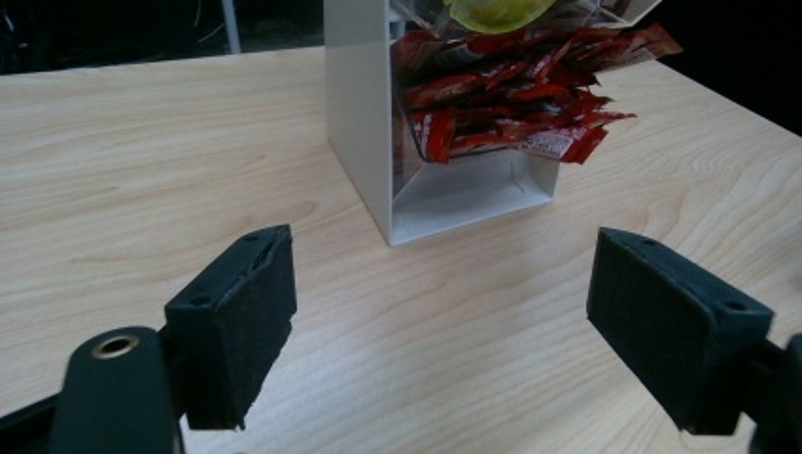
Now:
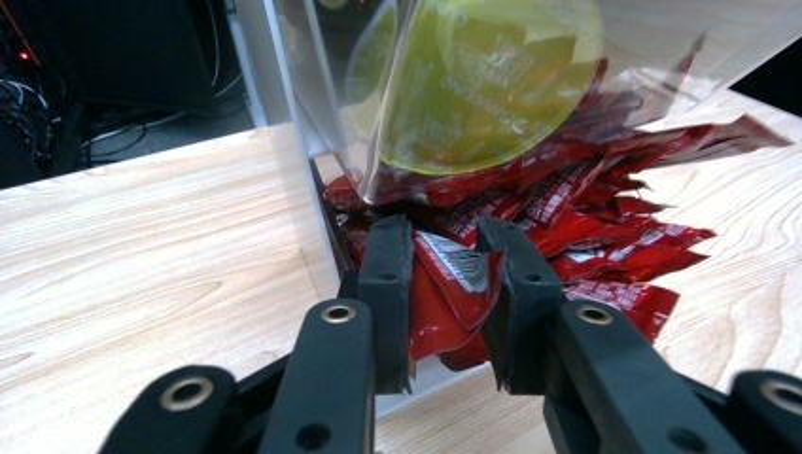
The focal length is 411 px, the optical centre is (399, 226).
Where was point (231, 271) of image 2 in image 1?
[272, 149]
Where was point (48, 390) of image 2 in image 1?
[136, 211]
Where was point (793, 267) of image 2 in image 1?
[694, 186]
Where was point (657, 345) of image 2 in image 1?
[594, 221]
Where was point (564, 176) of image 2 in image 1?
[548, 51]
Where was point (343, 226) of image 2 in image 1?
[398, 78]
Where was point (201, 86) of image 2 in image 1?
[184, 29]
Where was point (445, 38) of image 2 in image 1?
out of view
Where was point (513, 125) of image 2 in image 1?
[525, 0]
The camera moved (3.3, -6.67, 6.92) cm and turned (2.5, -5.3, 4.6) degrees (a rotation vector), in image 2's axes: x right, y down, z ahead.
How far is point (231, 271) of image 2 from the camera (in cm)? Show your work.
Same point in image 1: (272, 149)
Lens distortion: small
Corrected for the turn = (272, 149) rotated by (-2.5, 5.3, -4.6) degrees = (308, 178)
Disparity in y = 178 - 271 = -93 px
Pixels from centre = 178 - 226 = -48 px
Depth = (focal length * move down - pixels from centre * move ahead) / disparity = (411 * (-6.67) - (-48) * 6.92) / (-93) = (-2741.37 - (-332.16)) / (-93) = -2409.21 / (-93) = 25.9 cm
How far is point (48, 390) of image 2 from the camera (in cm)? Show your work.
Same point in image 1: (136, 211)
Lens distortion: small
Corrected for the turn = (136, 211) rotated by (-2.5, 5.3, -4.6) degrees = (187, 248)
Disparity in y = 248 - 390 = -142 px
Pixels from centre = 248 - 226 = 22 px
Depth = (focal length * move down - pixels from centre * move ahead) / disparity = (411 * (-6.67) - 22 * 6.92) / (-142) = (-2741.37 - 152.24) / (-142) = -2893.61 / (-142) = 20.4 cm
